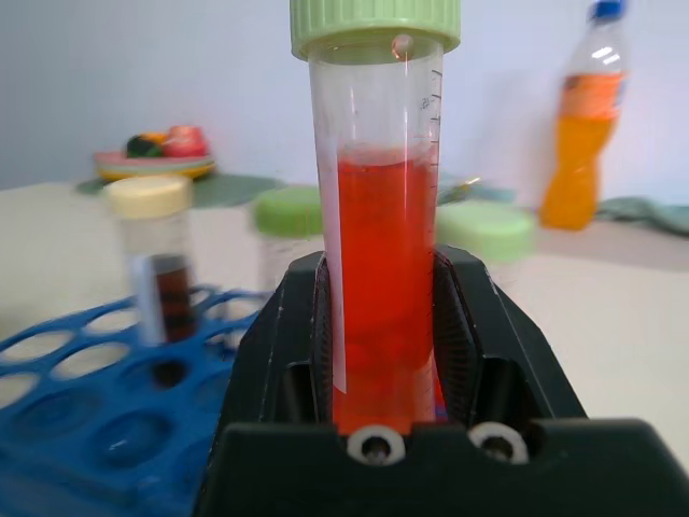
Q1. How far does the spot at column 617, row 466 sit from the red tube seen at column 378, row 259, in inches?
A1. 2.0 inches.

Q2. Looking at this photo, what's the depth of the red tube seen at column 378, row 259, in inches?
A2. 3.4 inches.

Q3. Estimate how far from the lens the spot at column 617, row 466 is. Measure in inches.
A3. 2.1 inches.

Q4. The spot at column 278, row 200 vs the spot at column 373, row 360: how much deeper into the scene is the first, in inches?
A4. 4.2 inches.

